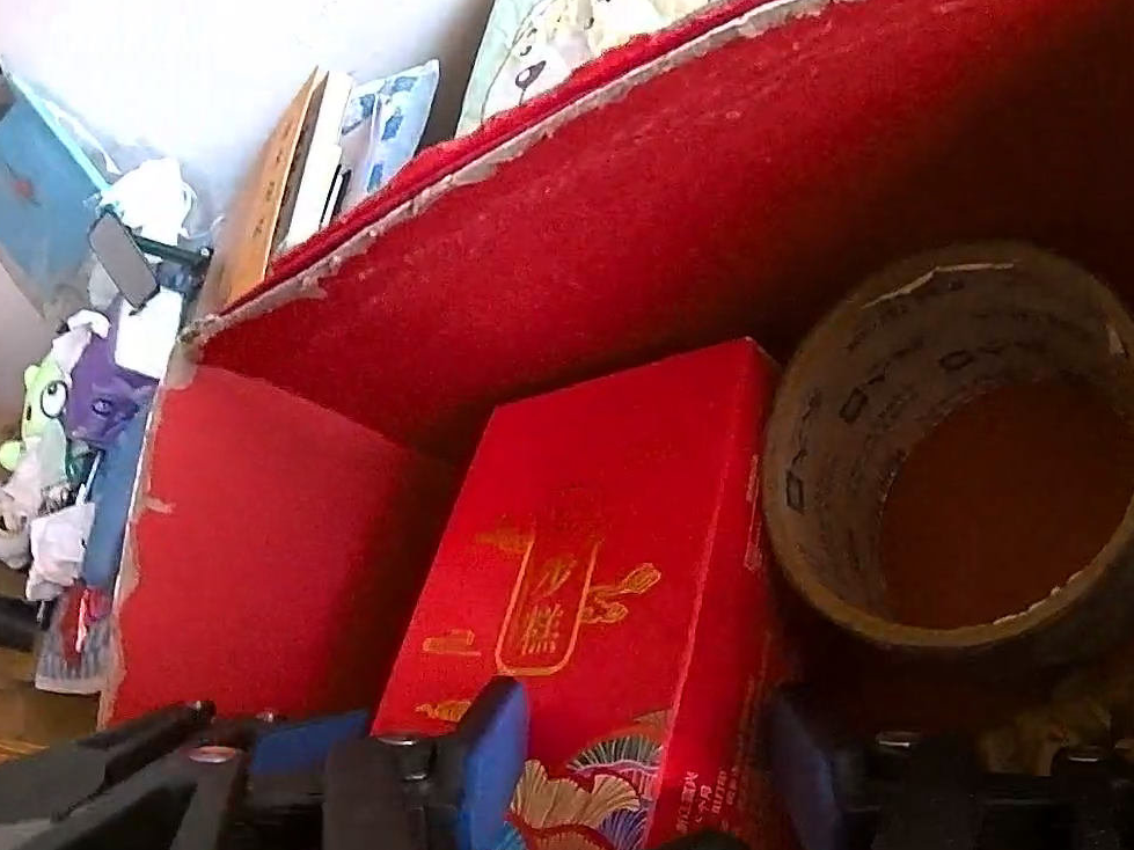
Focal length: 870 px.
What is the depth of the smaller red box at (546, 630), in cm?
17.8
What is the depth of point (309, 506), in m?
0.258
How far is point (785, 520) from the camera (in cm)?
17.3
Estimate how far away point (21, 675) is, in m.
0.795
